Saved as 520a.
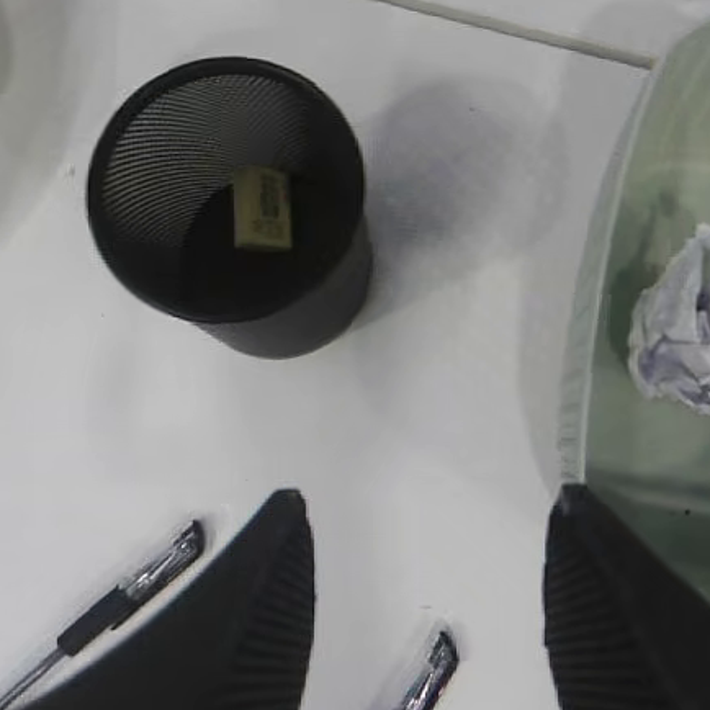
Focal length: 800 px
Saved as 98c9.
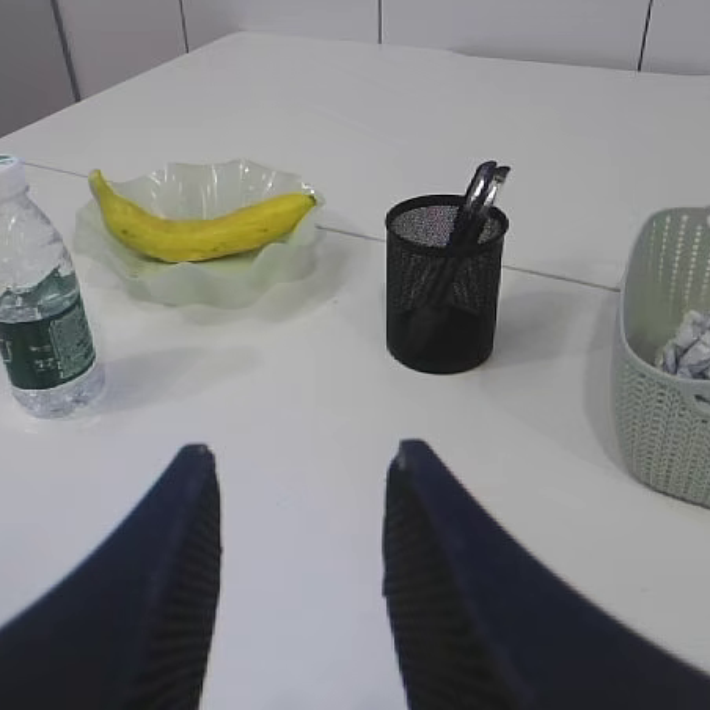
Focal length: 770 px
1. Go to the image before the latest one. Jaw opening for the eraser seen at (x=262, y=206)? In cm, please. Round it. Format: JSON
{"result_cm": 2}
